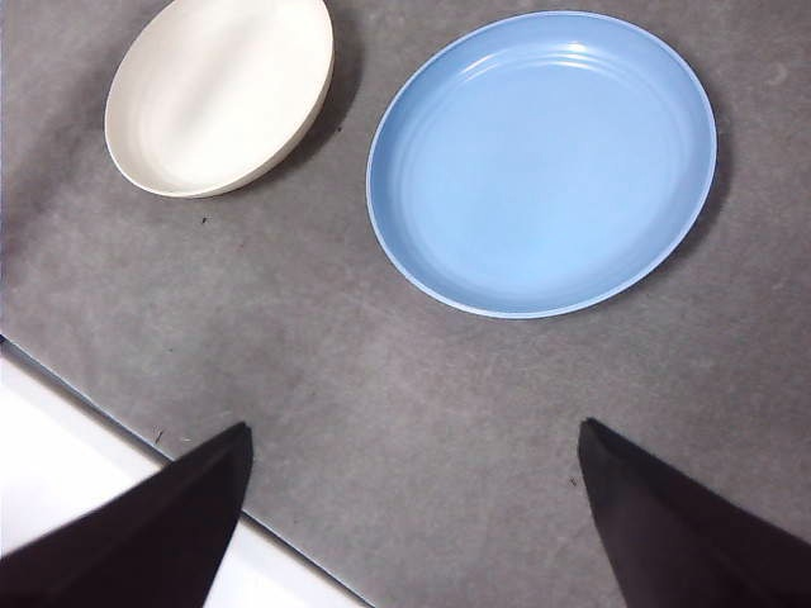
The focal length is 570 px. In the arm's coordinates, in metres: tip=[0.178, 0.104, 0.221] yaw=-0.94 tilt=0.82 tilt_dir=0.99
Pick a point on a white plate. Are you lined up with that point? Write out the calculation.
White plate: at (218, 95)
Going straight down, the gripper lands at: (549, 497)
Error right in the image ≈ -0.232 m
Error up in the image ≈ 0.304 m
Image right, in the arm's axes = (cos(yaw), sin(yaw)) = (cos(-0.94), sin(-0.94)) = (0.590, -0.808)
Image up, in the arm's axes = (-sin(yaw), cos(yaw)) = (0.808, 0.590)
Move = error right × image right + error up × image up = -0.232 × (0.590, -0.808) + 0.304 × (0.808, 0.590) = (0.109, 0.367) m
Target = tip + move = (0.178, 0.104) + (0.109, 0.367) = (0.287, 0.471) m
Distance to move = √(0.109² + 0.367²) = 0.383 m
Lined up (within 0.02 m)? 0.383 ≥ 0.02, so no
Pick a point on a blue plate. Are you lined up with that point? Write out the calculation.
Blue plate: at (544, 160)
Going straight down, the gripper lands at: (549, 497)
Error right in the image ≈ 0.013 m
Error up in the image ≈ 0.196 m
Image right, in the arm's axes = (cos(yaw), sin(yaw)) = (cos(-0.94), sin(-0.94)) = (0.590, -0.808)
Image up, in the arm's axes = (-sin(yaw), cos(yaw)) = (0.808, 0.590)
Move = error right × image right + error up × image up = 0.013 × (0.590, -0.808) + 0.196 × (0.808, 0.590) = (0.166, 0.105) m
Target = tip + move = (0.178, 0.104) + (0.166, 0.105) = (0.344, 0.209) m
Distance to move = √(0.166² + 0.105²) = 0.196 m
Lined up (within 0.02 m)? 0.196 ≥ 0.02, so no
